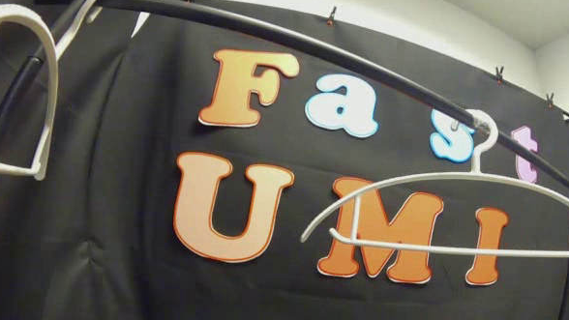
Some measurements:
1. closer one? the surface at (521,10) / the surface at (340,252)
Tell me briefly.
Looks like the surface at (340,252).
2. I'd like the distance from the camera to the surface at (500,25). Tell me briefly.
Approximately 198 centimeters.
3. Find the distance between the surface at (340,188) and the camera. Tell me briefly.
I'd estimate 87 centimeters.
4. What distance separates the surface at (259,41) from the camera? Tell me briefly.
It's 109 centimeters away.
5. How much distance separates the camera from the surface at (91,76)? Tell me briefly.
Depth: 83 centimeters.
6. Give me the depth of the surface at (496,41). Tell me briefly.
Estimated at 192 centimeters.
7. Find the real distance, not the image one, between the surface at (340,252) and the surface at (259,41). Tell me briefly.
My estimate is 88 centimeters.
